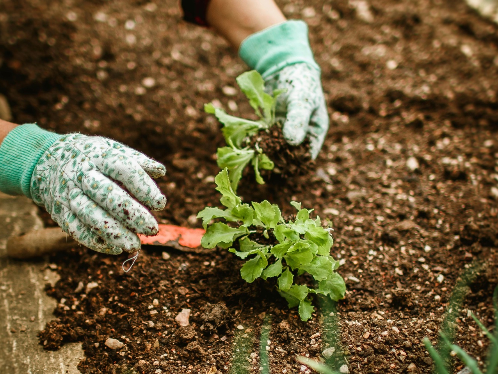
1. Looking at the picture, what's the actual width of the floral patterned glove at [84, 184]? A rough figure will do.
Roughly 11 centimetres
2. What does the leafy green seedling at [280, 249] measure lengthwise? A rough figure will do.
Roughly 19 centimetres
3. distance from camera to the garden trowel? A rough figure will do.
Roughly 86 centimetres
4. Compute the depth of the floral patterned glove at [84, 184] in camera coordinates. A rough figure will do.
Roughly 77 centimetres
